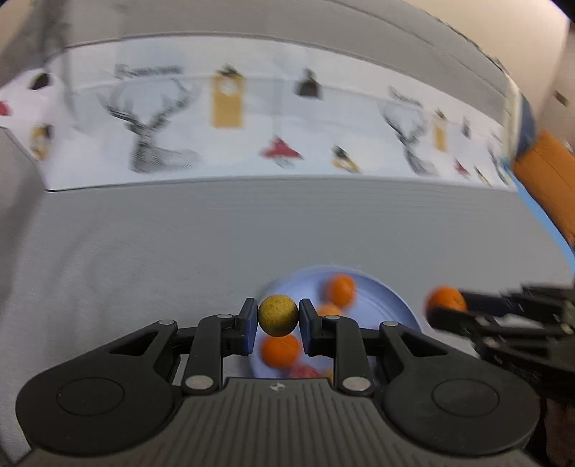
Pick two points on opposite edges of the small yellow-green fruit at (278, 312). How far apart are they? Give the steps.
Physical size ≈ 2.4 cm
Endpoints: (278, 295), (278, 337)
Size in the image = 337 − 295 = 42 px
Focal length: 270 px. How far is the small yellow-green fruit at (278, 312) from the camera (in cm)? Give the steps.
Depth = focal length × physical size ÷ size in the image = 270 × 2.4 ÷ 42 = 15.4 cm
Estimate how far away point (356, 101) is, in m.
0.537
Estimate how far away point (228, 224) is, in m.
0.362
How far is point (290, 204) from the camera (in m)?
0.417
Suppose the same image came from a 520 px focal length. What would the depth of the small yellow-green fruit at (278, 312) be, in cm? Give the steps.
Depth = focal length × physical size ÷ size in the image = 520 × 2.4 ÷ 42 = 29.7 cm
